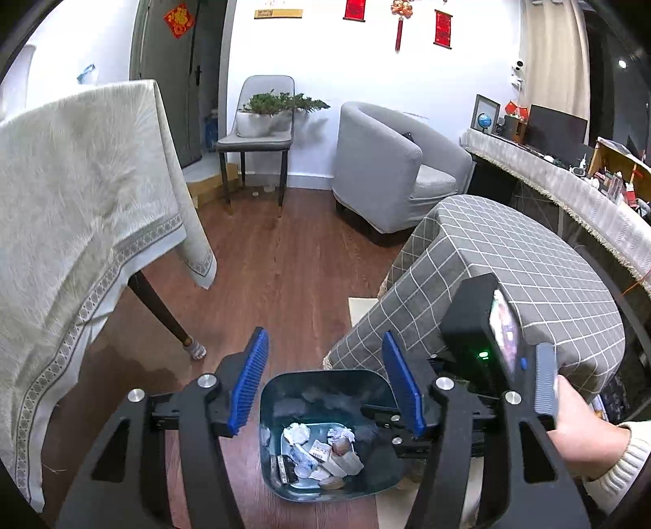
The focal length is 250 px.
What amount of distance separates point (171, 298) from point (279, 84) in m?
1.373

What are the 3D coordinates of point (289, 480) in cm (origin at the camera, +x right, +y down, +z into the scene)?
(-7.6, 46.4, 40.1)

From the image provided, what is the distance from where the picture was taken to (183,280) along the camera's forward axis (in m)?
0.916

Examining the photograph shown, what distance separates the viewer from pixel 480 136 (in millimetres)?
1317

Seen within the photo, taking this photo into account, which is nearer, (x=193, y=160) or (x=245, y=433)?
(x=245, y=433)

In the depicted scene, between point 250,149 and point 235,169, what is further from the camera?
point 235,169

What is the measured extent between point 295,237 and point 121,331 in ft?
2.975

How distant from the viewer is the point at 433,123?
1.461m

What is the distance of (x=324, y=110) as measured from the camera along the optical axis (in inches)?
56.19

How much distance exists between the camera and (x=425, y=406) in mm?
68

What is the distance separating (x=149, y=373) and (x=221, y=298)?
0.390m

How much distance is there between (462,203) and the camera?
17.49 inches

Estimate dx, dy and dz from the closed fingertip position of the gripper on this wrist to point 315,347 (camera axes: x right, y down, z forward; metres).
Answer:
(-0.027, 0.212, 0.635)

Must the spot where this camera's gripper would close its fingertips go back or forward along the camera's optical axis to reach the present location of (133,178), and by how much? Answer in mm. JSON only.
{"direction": "forward", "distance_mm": 131}

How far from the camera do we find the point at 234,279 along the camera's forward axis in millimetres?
963

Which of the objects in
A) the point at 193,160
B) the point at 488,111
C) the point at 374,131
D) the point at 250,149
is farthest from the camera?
the point at 193,160

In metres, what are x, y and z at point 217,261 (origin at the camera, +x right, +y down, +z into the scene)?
(-0.465, -0.034, 1.033)

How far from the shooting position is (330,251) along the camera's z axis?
1.166 m

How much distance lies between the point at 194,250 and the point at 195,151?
2.397 m

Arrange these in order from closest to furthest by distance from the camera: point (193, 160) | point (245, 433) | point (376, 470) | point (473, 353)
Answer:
1. point (473, 353)
2. point (376, 470)
3. point (245, 433)
4. point (193, 160)

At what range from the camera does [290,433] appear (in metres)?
0.504

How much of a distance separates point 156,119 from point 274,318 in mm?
700

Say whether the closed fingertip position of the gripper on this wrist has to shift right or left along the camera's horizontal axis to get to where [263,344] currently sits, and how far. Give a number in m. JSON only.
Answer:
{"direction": "left", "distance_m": 0.029}

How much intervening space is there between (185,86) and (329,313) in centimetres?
246.2

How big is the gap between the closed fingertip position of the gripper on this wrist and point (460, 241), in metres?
0.276

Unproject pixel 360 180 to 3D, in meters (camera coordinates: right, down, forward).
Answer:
(0.180, -0.437, 1.166)

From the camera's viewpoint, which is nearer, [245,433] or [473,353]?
[473,353]
